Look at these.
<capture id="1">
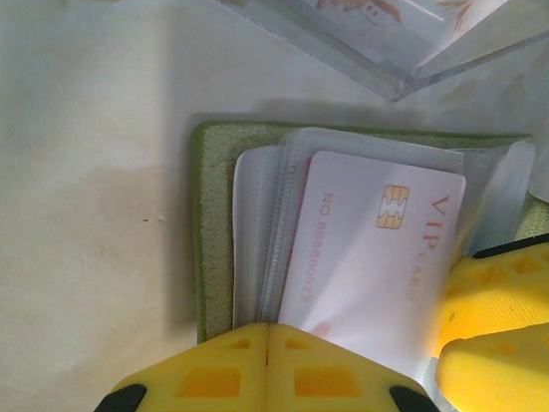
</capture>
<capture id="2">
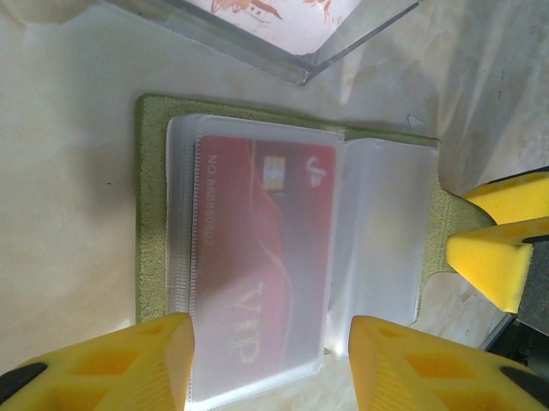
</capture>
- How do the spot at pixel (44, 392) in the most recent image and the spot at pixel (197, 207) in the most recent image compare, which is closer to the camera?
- That's the spot at pixel (44, 392) in the most recent image.
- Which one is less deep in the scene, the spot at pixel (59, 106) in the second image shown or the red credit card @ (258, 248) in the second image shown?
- The spot at pixel (59, 106) in the second image shown, it seems.
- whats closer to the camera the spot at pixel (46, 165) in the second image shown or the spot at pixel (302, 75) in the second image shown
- Going with the spot at pixel (46, 165) in the second image shown.
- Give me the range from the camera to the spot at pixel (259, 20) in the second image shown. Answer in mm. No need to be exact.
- 98 millimetres from the camera.
